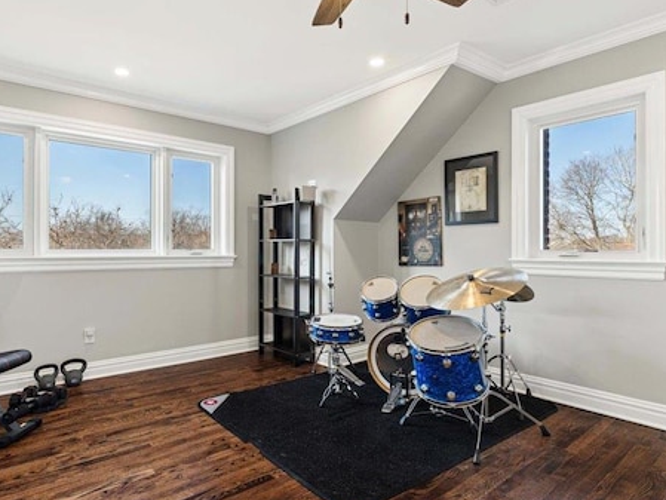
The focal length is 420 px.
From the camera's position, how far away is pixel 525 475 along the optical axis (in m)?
2.34

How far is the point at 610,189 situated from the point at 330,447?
8.92 ft

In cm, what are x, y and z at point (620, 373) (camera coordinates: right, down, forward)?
(197, 85, 315)

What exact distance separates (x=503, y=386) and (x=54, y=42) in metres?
4.10

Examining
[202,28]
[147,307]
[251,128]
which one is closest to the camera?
[202,28]

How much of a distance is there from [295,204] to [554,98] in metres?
2.37

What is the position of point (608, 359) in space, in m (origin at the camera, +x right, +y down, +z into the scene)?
(1.92, 0.77, 3.19)

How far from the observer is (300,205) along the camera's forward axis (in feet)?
14.6

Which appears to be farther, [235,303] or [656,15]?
[235,303]

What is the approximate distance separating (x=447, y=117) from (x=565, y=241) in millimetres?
1407

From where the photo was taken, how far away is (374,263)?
186 inches

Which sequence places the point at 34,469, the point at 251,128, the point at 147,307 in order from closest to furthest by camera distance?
the point at 34,469, the point at 147,307, the point at 251,128

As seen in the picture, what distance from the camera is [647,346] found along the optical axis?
304cm

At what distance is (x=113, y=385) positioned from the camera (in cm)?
354

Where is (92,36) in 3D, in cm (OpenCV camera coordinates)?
(-167, -148, 275)

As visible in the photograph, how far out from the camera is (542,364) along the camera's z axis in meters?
3.51

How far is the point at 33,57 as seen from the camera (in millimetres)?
3019

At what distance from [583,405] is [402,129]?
99.0 inches

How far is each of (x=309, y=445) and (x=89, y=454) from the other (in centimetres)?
127

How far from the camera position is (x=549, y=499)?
2136 millimetres

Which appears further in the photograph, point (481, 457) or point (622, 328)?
point (622, 328)

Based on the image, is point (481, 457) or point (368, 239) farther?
point (368, 239)

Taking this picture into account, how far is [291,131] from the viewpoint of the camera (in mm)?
4785
